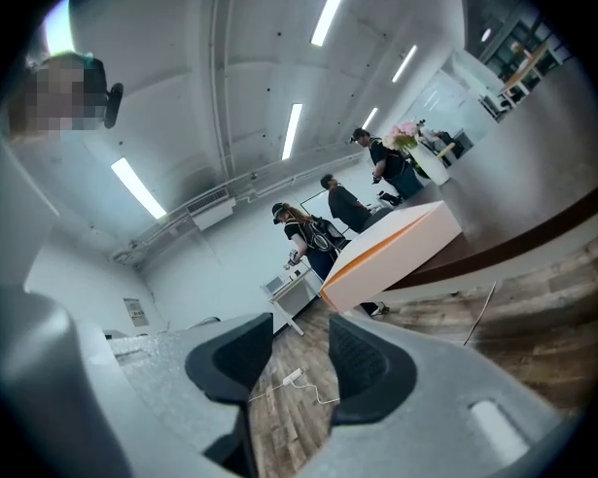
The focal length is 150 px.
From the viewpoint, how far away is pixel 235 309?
113.20 inches

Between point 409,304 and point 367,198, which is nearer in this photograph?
point 409,304

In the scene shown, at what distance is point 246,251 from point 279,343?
213.4 centimetres

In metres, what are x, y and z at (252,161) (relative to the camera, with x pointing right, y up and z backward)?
(-1.256, 2.088, -3.626)

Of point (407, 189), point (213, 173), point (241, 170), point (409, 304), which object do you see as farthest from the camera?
point (241, 170)

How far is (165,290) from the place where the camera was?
257.6 cm

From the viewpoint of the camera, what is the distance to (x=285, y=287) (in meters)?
2.52

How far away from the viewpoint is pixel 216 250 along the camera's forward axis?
3.21m

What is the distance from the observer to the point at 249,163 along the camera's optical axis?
11.885 feet

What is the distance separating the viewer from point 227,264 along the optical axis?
3.16 metres

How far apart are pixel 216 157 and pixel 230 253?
2.12 meters

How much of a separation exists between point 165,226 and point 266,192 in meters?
2.52

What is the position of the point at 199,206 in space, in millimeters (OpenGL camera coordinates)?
(-2031, 673, -2664)

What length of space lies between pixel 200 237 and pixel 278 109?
351.1cm

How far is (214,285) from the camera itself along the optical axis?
293.6cm

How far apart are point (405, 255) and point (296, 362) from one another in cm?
201.5

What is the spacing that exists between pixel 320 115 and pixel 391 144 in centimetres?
451.8

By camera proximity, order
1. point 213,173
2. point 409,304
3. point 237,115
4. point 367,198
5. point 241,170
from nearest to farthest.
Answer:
point 409,304 < point 237,115 < point 213,173 < point 241,170 < point 367,198

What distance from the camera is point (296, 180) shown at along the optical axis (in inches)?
162.57

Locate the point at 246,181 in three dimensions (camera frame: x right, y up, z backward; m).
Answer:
(-1.328, 1.469, -3.488)

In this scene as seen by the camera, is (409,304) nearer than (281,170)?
Yes

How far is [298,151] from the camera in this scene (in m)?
4.50

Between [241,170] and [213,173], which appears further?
[241,170]
